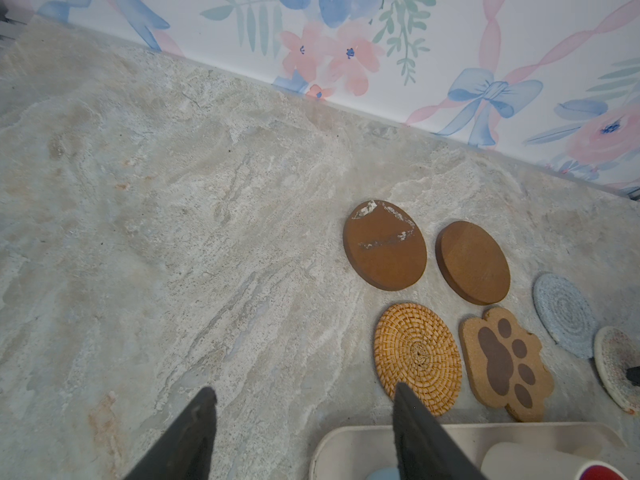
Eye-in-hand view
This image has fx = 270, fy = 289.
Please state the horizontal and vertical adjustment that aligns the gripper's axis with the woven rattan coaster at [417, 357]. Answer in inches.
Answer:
It's 5.0 inches to the right and 5.5 inches down.
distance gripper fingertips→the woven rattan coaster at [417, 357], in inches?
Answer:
Close to 9.3 inches.
